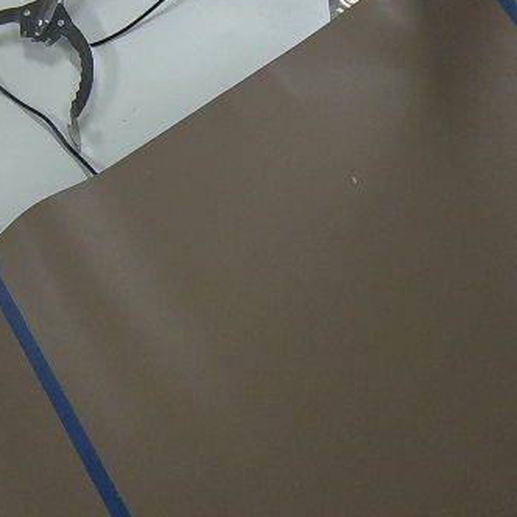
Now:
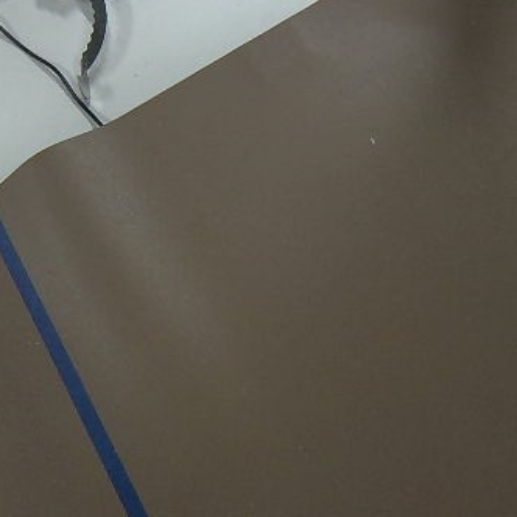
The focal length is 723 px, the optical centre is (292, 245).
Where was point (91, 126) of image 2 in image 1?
[83, 175]
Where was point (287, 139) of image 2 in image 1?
[272, 181]
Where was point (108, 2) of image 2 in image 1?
[94, 50]
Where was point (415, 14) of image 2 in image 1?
[389, 55]
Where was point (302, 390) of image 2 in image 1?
[297, 426]
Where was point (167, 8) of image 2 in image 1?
[152, 53]
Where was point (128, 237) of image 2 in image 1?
[122, 284]
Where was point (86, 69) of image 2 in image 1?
[76, 117]
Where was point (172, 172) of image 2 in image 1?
[162, 218]
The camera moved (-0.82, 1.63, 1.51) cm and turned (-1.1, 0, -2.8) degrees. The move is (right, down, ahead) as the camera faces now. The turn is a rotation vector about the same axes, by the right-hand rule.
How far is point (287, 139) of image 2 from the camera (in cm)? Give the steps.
Match in image 1: (272, 181)
Lens distortion: small
Corrected for the turn = (272, 181) rotated by (1.1, 0, 2.8) degrees = (275, 166)
Parallax in y = 166 - 139 = 27 px
Pixels from centre = 166 - 245 = -79 px
Depth = (focal length * move down - pixels from centre * move ahead) / parallax = (723 * 1.63 - (-79) * 1.51) / 27 = (1178.49 - (-119.29)) / 27 = 1297.78 / 27 = 48.1 cm
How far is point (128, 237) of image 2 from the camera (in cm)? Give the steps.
Match in image 1: (122, 284)
Lens distortion: small
Corrected for the turn = (122, 284) rotated by (1.1, 0, 2.8) degrees = (121, 262)
Parallax in y = 262 - 237 = 25 px
Pixels from centre = 262 - 245 = 17 px
Depth = (focal length * move down - pixels from centre * move ahead) / parallax = (723 * 1.63 - 17 * 1.51) / 25 = (1178.49 - 25.67) / 25 = 1152.82 / 25 = 46.1 cm
